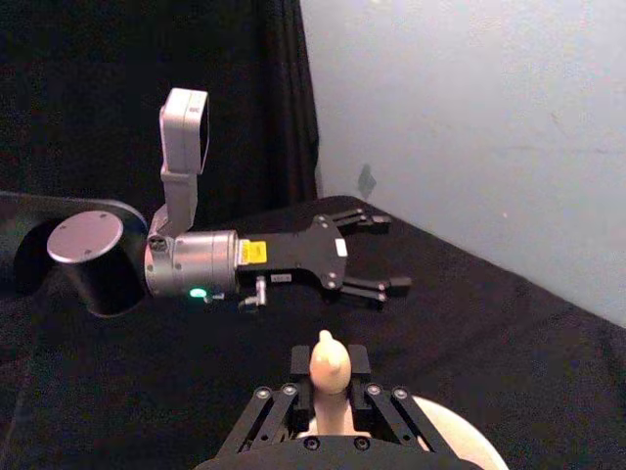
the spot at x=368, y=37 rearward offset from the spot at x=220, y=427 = 33.8 centimeters
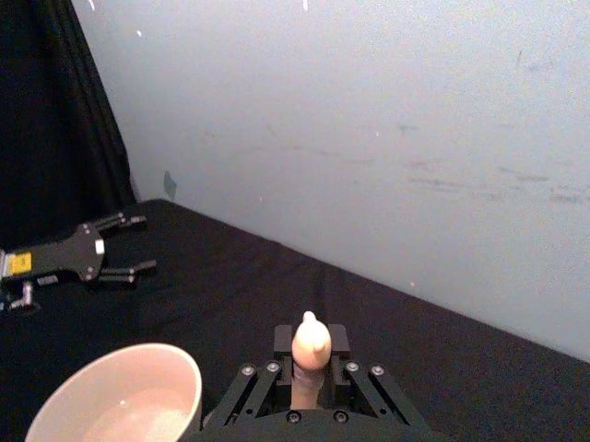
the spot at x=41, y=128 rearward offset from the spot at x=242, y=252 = 24.0 centimeters
